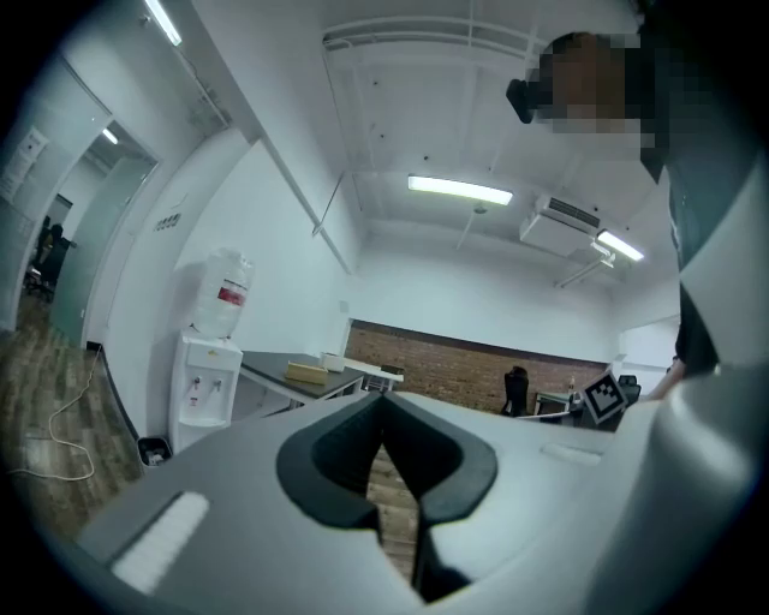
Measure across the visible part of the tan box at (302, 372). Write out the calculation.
True size ≈ 22.6 cm
Edge pixels: (286, 370), (327, 377)
Size in pixels = √((327 − 286)² + (377 − 370)²) = 42 px
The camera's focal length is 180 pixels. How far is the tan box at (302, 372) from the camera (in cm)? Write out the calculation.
Depth = focal length × true size ÷ size in pixels = 180 × 22.6 ÷ 42 = 96.9 cm
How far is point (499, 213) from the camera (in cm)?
222.5
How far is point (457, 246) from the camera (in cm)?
285.5
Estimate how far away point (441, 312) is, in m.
2.767
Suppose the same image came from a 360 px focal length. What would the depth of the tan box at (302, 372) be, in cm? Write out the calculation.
Depth = focal length × true size ÷ size in pixels = 360 × 22.6 ÷ 42 = 193.7 cm
